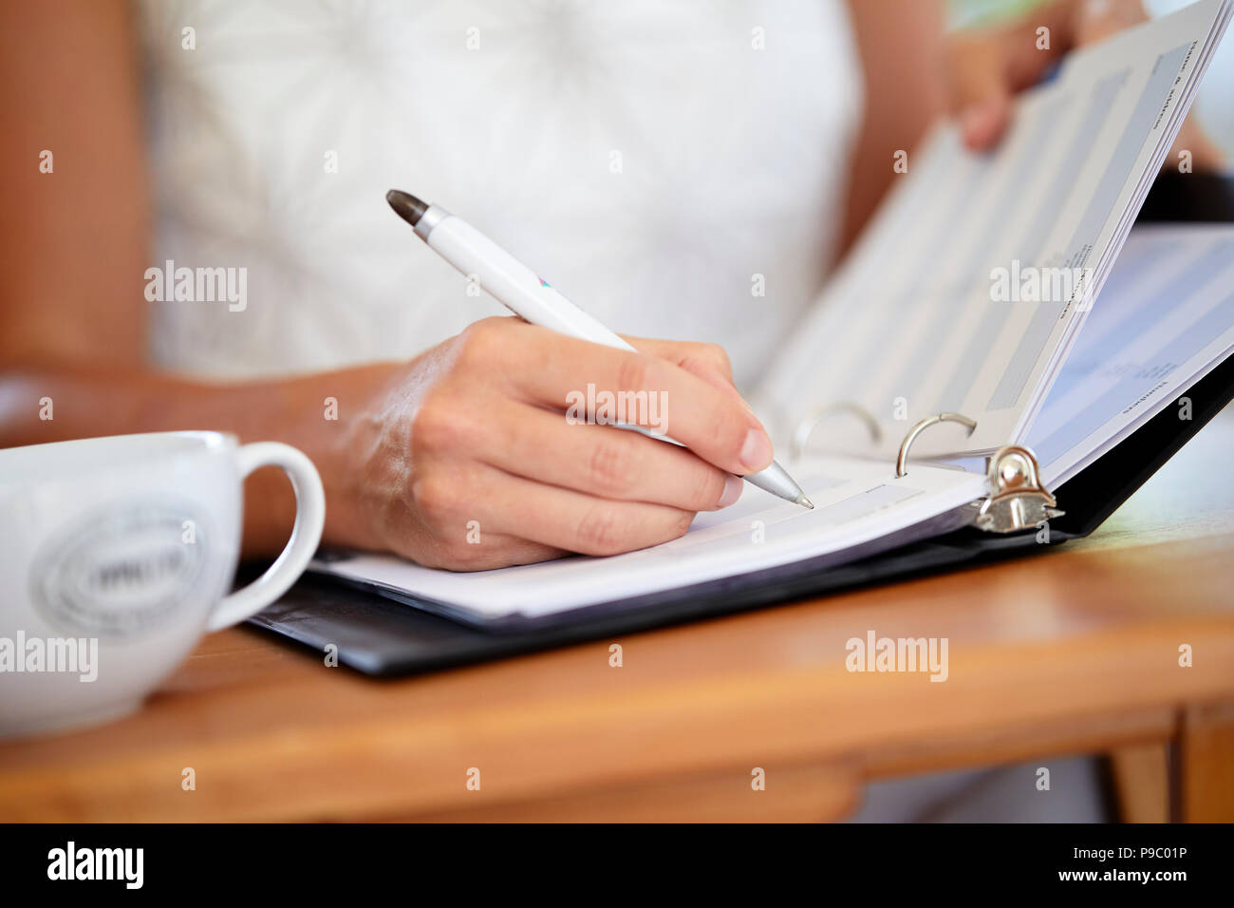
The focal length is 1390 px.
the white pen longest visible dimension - 13 centimeters
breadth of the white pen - 1 centimeter
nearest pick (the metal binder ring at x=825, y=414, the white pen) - The white pen
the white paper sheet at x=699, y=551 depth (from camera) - 33 centimeters
